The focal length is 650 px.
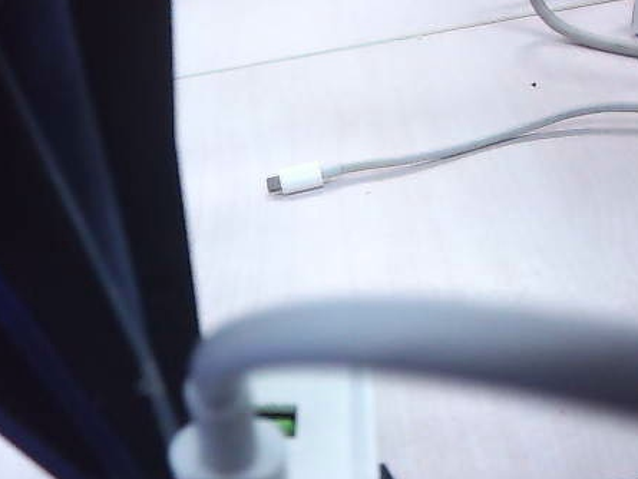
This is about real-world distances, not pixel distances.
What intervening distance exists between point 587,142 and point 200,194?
18.5 centimetres

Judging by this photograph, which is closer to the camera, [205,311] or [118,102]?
[118,102]

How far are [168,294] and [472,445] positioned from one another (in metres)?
0.15

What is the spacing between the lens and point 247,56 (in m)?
0.45

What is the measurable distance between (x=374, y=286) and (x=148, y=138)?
0.19m

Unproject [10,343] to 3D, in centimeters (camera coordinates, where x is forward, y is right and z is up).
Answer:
(6.3, -2.9, -1.0)

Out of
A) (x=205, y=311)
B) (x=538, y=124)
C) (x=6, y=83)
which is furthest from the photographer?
(x=538, y=124)

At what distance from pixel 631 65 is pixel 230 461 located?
1.132ft

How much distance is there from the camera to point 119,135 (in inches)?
2.52

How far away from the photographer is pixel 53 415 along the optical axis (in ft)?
0.21

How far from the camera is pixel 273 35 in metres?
0.47

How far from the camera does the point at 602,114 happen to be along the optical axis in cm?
31.1

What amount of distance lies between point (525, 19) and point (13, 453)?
364mm

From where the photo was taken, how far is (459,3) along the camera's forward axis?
1.470 feet

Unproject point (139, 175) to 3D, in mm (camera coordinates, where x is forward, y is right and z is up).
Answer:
(65, -18, 6)

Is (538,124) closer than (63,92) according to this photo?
No

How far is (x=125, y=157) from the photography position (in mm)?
64

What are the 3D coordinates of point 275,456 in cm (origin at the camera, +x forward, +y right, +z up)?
(6.6, -0.4, -2.2)

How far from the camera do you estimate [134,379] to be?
0.06 m

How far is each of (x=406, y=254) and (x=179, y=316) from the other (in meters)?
0.20

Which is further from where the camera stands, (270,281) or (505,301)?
(270,281)

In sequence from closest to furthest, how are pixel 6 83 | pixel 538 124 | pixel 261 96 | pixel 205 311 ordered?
pixel 6 83, pixel 205 311, pixel 538 124, pixel 261 96

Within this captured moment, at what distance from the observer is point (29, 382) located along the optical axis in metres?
0.06
